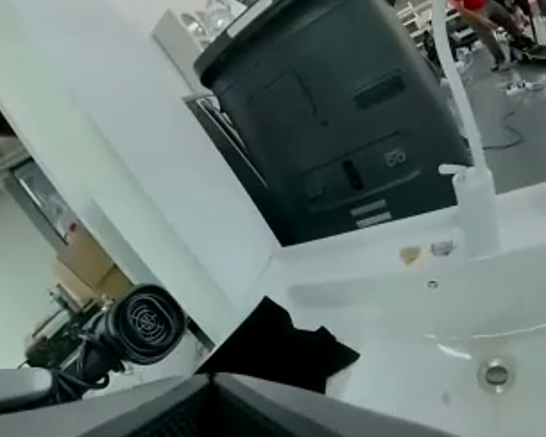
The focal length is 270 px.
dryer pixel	144,326
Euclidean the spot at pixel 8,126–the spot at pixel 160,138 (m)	3.062
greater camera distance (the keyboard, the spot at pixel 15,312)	Not in frame
